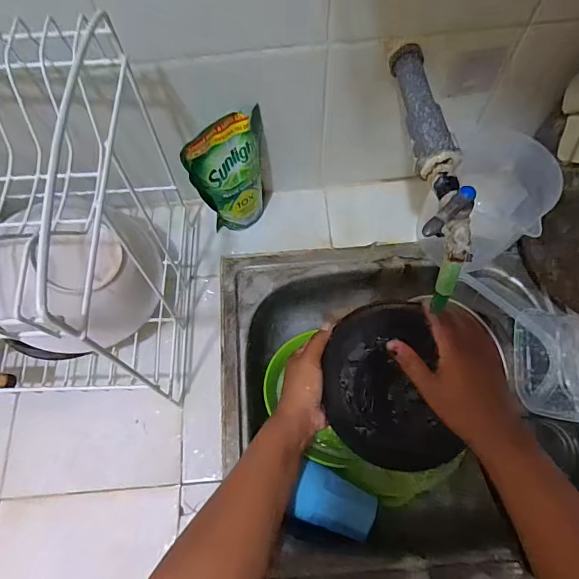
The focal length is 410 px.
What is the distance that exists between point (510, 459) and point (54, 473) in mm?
482

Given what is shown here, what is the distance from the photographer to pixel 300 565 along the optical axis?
41.8 cm

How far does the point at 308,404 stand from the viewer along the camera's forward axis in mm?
437

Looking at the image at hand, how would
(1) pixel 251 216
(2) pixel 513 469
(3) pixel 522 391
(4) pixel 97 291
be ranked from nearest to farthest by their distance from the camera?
(2) pixel 513 469
(4) pixel 97 291
(3) pixel 522 391
(1) pixel 251 216

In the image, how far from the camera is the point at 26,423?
18.76 inches

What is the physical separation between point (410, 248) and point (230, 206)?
0.808ft

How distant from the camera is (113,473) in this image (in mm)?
499

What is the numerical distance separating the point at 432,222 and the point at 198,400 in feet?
1.10

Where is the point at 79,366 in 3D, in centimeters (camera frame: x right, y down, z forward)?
(-25.4, 9.3, 49.3)

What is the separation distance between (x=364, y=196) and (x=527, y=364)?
0.30 metres

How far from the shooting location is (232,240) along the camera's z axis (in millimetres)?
560

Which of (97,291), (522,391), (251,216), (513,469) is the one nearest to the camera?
(513,469)

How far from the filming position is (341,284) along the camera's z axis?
61.8cm

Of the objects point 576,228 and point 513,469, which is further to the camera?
point 576,228

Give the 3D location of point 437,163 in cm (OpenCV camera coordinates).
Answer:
(12.7, -10.7, 34.9)

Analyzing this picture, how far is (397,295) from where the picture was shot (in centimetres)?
60.5

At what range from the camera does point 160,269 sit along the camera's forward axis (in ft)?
1.56

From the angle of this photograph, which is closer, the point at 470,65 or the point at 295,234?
the point at 470,65

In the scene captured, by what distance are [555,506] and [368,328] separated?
1.024ft

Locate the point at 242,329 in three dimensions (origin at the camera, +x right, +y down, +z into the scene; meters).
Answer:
(-0.059, 0.051, 0.518)

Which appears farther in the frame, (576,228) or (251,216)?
(251,216)

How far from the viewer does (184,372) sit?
491 millimetres

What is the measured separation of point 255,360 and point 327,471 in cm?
18.7
